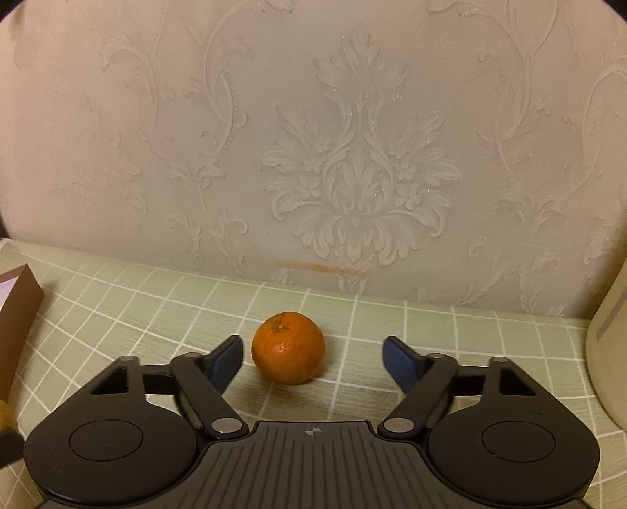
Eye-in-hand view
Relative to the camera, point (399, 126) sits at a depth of 6.4 in.
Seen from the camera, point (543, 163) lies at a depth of 5.6 in.
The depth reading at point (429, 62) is 5.2 in.
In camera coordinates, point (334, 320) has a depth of 8.1 in.
